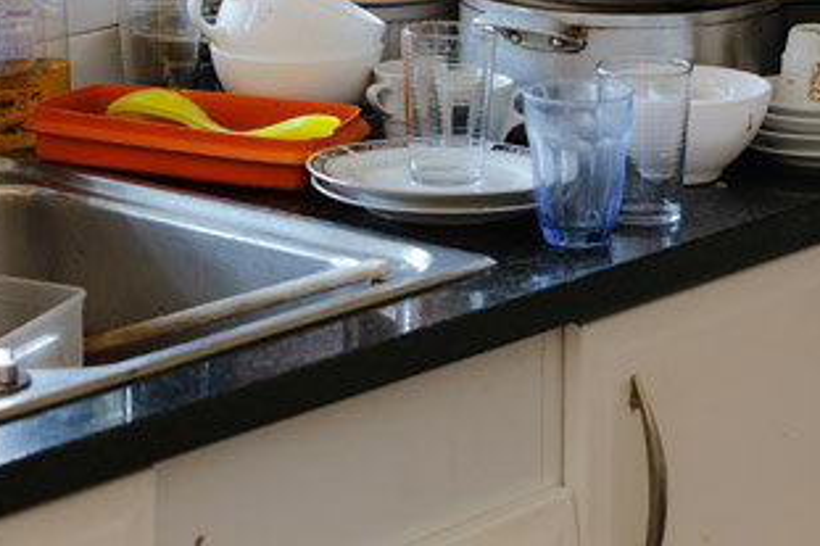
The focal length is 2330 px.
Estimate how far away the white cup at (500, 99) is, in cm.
190.2
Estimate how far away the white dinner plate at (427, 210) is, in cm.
167.6
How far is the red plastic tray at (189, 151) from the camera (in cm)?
180.6
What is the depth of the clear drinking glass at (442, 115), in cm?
175.8
